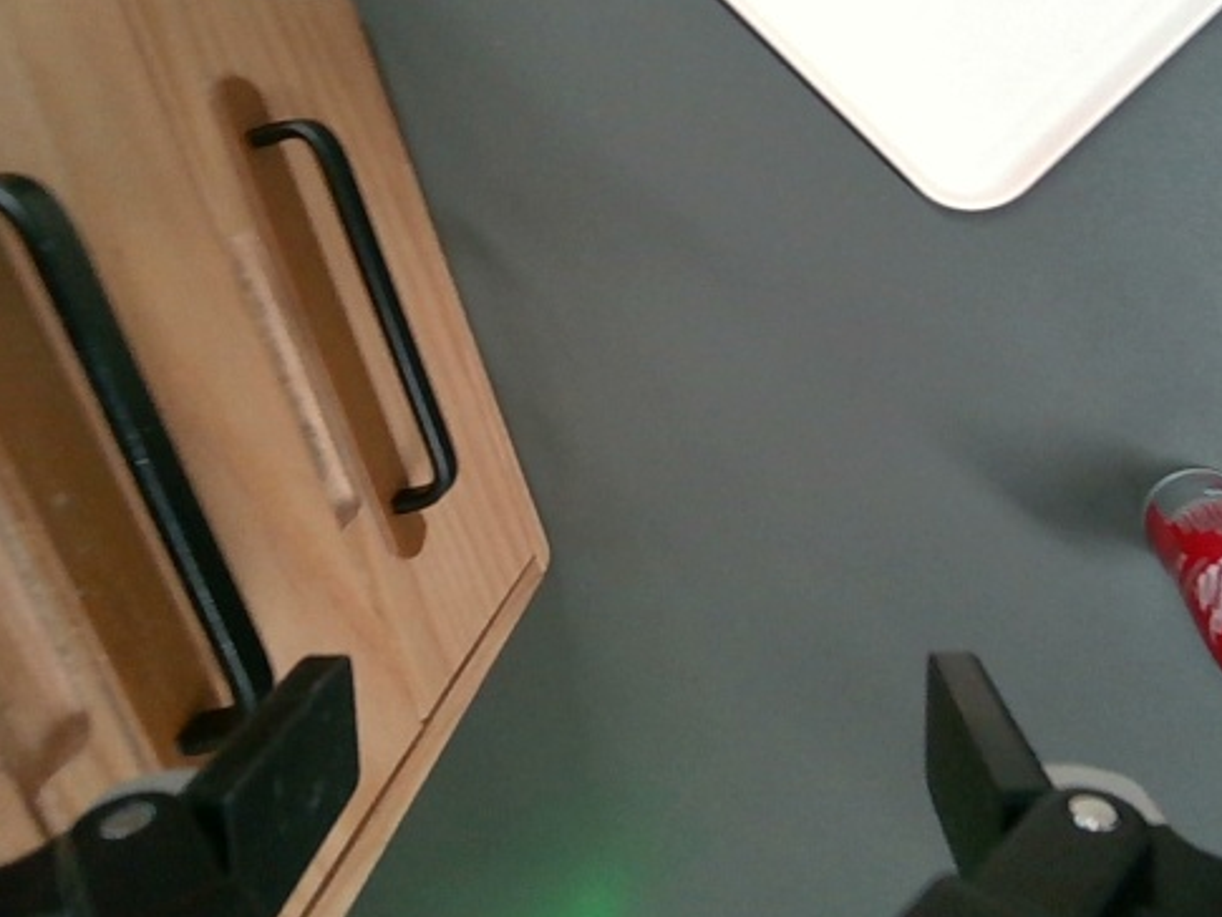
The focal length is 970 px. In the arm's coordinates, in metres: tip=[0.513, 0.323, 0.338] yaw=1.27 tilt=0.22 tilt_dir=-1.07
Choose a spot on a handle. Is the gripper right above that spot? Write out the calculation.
Handle: pixel (409, 500)
Going straight down, the gripper lands at: (785, 243)
Gap right in the image ≈ -0.150 m
Gap up in the image ≈ -0.085 m
Image right, in the arm's axes = (cos(yaw), sin(yaw)) = (cos(1.27), sin(1.27)) = (0.296, 0.955)
Image up, in the arm's axes = (-sin(yaw), cos(yaw)) = (-0.955, 0.296)
Move = gap right · image right + gap up · image up = -0.150 · (0.296, 0.955) + (-0.085) · (-0.955, 0.296) = (0.037, -0.168) m
Goal = tip + move = (0.513, 0.323) + (0.037, -0.168) = (0.550, 0.155) m
Distance to move = √(0.037² + (-0.168)²) = 0.172 m
Lined up (within 0.02 m)? 0.172 ≥ 0.02, so no
